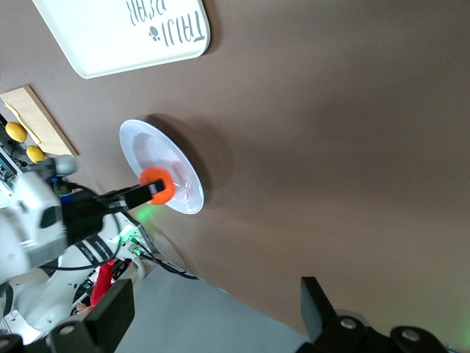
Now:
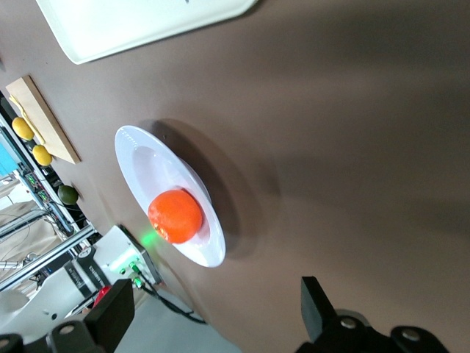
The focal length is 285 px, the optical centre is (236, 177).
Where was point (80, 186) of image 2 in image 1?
[75, 176]
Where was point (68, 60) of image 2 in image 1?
[76, 74]
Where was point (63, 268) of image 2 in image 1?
[75, 245]
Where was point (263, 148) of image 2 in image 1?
[219, 126]
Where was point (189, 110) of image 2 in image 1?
[172, 107]
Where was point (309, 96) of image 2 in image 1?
[238, 96]
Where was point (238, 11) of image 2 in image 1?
[197, 54]
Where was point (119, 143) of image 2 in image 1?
[123, 132]
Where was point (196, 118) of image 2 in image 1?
[178, 111]
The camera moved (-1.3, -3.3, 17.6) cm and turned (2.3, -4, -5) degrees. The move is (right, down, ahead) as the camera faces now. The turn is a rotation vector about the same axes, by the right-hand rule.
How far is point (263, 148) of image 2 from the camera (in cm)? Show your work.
Match in image 1: (219, 126)
Lens distortion: small
Corrected for the turn = (219, 126) rotated by (-2.3, 4, 5) degrees = (243, 137)
Parallax in x = 243 − 263 = -20 px
Pixels from centre = 243 − 236 = 7 px
Depth = (focal length × move right − pixels from centre × move ahead) / parallax = (285 × (-1.3) − 7 × 17.6) / (-20) = (-370.5 − 123.2) / (-20) = -493.7 / (-20) = 24.7 cm
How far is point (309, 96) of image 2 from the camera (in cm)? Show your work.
Match in image 1: (238, 96)
Lens distortion: small
Corrected for the turn = (238, 96) rotated by (-2.3, 4, 5) degrees = (264, 109)
Parallax in x = 264 − 309 = -45 px
Pixels from centre = 264 − 236 = 28 px
Depth = (focal length × move right − pixels from centre × move ahead) / parallax = (285 × (-1.3) − 28 × 17.6) / (-45) = (-370.5 − 492.8) / (-45) = -863.3 / (-45) = 19.2 cm
